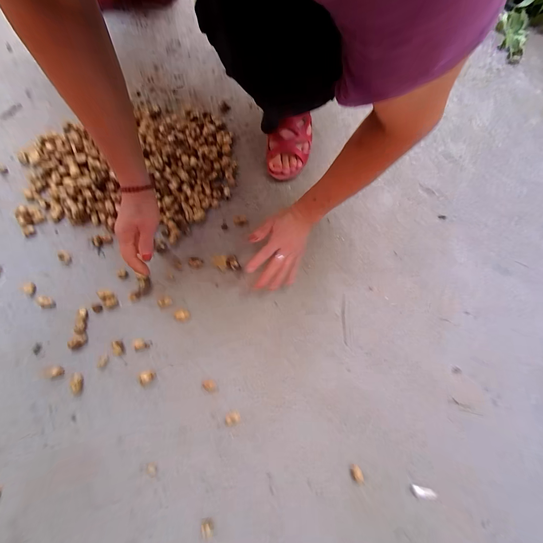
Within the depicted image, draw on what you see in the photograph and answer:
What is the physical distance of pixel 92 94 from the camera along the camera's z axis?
29.0cm

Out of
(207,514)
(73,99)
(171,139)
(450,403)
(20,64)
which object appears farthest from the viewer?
(20,64)

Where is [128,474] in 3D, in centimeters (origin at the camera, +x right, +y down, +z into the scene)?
(-22.9, 32.6, 39.7)

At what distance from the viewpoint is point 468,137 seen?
54.1cm

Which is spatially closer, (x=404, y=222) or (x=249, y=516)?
(x=249, y=516)

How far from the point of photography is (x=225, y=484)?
1.297ft

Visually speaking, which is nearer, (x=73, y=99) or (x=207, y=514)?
(x=73, y=99)

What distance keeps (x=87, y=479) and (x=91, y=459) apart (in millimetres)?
28

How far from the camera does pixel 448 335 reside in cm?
45.5

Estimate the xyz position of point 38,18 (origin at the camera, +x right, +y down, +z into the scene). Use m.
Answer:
(-0.225, -0.244, 0.239)

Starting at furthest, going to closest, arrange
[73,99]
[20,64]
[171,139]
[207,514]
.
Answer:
1. [20,64]
2. [171,139]
3. [207,514]
4. [73,99]

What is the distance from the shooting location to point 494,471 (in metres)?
0.400

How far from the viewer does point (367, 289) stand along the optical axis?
46.9 cm

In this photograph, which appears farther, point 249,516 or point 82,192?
point 82,192

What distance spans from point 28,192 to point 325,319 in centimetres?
62.7

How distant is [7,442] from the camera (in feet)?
1.304

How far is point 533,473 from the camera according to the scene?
40.1 cm

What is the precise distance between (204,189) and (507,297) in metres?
0.607

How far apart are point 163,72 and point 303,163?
38.9 centimetres

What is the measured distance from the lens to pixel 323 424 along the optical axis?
422 millimetres

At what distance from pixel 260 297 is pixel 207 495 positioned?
0.323 metres

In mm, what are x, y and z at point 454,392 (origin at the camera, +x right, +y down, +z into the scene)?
(319, 212, 432)

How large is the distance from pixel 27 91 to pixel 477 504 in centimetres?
115.2
